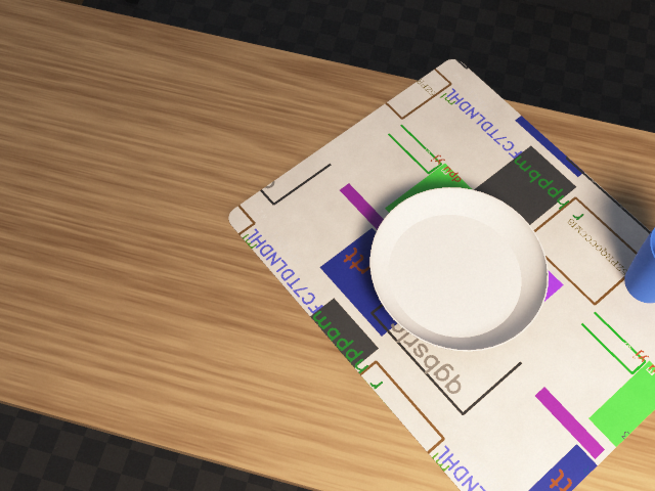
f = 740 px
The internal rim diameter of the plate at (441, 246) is 21 cm.
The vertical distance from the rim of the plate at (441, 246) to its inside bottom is 3 cm.
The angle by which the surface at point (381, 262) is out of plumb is 49 degrees.
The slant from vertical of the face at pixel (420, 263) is 90 degrees.
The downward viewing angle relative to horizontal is 65 degrees.
